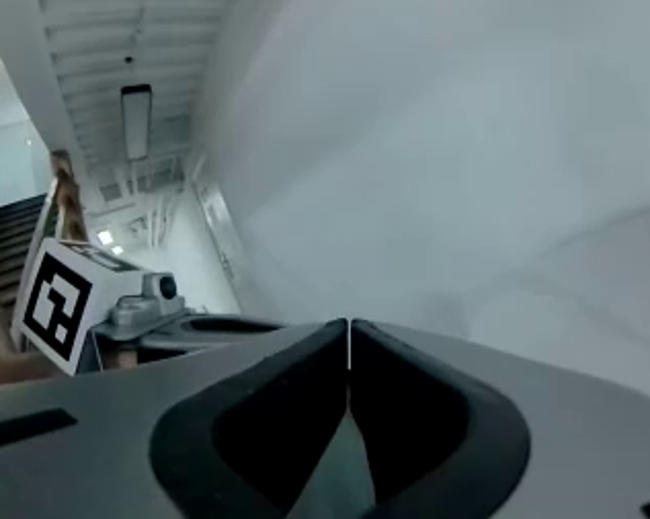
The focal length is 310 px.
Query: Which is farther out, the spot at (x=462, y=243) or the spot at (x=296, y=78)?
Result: spot at (x=296, y=78)
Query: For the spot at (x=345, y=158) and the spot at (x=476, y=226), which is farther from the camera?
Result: spot at (x=345, y=158)
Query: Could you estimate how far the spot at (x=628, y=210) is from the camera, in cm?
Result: 52.7
